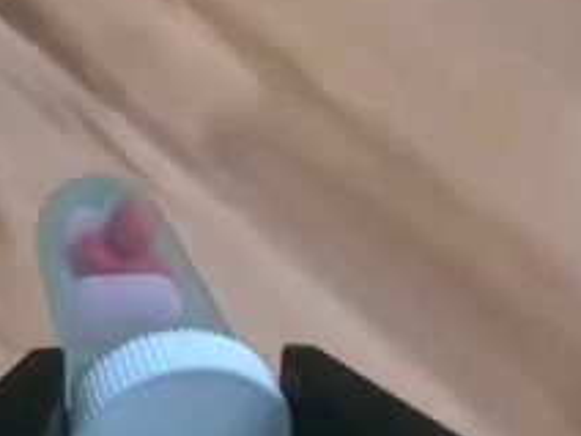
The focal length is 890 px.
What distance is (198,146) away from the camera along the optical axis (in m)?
0.330

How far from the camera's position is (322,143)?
12.65 inches

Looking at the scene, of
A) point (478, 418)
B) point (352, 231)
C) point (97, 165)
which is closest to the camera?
point (478, 418)

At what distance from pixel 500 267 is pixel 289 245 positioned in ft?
0.220

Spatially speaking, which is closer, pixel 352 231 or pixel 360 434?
pixel 360 434

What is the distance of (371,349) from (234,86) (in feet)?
0.358

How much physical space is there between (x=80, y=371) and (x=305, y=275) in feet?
0.693

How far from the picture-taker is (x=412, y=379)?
0.959 ft

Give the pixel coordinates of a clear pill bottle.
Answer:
[138, 357]

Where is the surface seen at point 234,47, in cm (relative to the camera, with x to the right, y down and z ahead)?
(-2.2, -6.4, 33.9)

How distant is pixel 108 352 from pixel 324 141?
0.748 ft

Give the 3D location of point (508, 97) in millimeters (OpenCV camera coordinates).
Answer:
(69, -40, 313)

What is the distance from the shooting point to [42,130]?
1.137 feet

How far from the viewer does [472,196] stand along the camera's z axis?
1.003 ft

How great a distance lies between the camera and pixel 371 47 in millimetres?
329

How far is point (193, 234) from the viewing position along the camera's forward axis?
32.1cm

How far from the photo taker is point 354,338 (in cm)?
29.9

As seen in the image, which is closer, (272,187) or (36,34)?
(272,187)
